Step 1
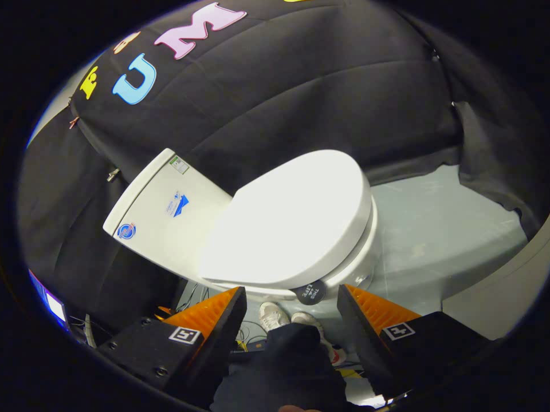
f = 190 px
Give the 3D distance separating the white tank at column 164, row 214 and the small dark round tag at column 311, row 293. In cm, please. 44.2 centimeters
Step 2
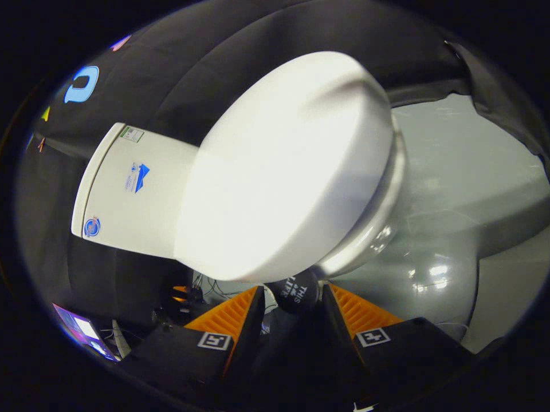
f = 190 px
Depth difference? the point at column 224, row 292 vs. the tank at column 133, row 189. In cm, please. 54.0 centimeters
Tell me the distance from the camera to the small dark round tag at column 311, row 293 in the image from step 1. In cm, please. 22.9 centimeters
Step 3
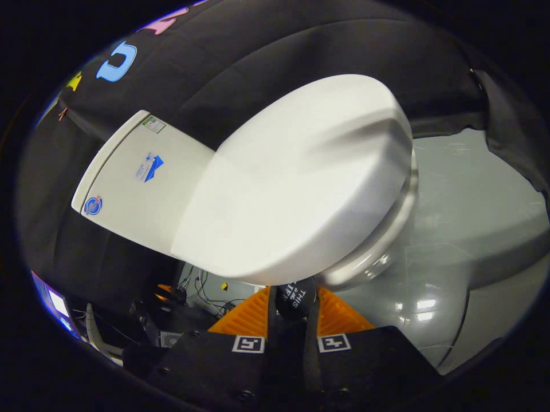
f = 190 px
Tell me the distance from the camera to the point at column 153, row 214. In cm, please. 37.6 centimeters
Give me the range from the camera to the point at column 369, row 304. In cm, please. 32.7 centimeters
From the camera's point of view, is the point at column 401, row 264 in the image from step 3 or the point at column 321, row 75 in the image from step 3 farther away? The point at column 321, row 75 in the image from step 3
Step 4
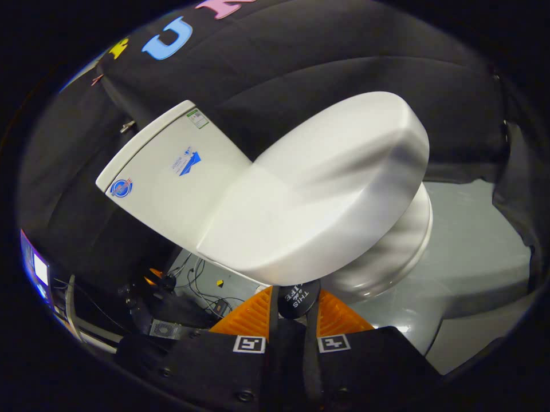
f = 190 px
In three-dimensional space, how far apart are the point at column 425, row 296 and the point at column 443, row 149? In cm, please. 56.3 centimeters
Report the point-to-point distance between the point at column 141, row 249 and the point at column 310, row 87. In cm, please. 140.4 centimeters
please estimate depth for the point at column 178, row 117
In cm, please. 39.3 centimeters
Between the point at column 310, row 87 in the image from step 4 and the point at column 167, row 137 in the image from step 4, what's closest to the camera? The point at column 167, row 137 in the image from step 4
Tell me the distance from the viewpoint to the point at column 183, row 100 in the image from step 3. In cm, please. 58.3 centimeters
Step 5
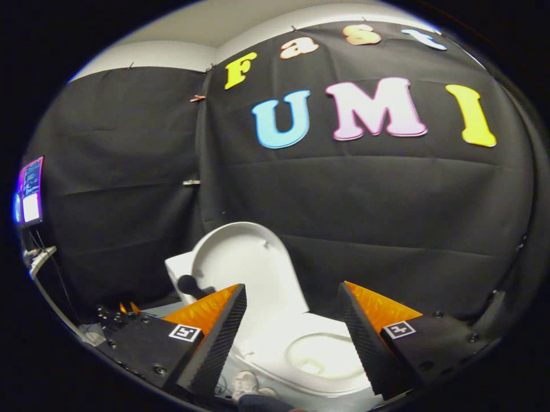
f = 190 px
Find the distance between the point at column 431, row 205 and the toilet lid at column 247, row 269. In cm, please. 65.7 centimeters
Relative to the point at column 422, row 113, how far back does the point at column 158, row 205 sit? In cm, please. 57.0 centimeters
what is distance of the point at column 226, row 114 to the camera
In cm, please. 112.9 centimeters
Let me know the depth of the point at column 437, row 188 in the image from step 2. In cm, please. 30.2 centimeters
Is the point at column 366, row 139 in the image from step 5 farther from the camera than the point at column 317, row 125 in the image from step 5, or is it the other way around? The point at column 317, row 125 in the image from step 5
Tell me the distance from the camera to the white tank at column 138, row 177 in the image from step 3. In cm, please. 35.9 centimeters
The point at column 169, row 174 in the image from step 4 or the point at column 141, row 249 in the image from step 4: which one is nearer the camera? The point at column 169, row 174 in the image from step 4
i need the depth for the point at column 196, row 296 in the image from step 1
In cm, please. 107.6 centimeters
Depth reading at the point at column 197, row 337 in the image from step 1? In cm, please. 6.2 centimeters
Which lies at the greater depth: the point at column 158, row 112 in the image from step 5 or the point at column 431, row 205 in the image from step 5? The point at column 158, row 112 in the image from step 5
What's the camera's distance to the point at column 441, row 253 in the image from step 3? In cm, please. 27.2 centimeters
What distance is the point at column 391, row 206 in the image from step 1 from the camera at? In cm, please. 61.8 centimeters
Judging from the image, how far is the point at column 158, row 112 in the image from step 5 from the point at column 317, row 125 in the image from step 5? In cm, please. 109.2 centimeters
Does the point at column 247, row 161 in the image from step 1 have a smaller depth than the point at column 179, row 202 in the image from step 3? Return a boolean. False
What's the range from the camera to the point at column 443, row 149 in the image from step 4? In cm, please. 43.0 centimeters
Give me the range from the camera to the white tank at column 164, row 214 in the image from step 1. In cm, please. 46.0 centimeters
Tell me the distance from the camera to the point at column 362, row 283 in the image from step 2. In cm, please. 37.3 centimeters
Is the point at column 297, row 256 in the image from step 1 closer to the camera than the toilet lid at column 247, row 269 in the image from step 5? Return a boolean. True
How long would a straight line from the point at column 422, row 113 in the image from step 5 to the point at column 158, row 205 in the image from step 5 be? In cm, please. 146.1 centimeters
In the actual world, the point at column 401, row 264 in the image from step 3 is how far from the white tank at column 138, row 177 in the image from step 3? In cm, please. 64.9 centimeters
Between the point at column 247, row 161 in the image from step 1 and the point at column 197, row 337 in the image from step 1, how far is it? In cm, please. 82.4 centimeters
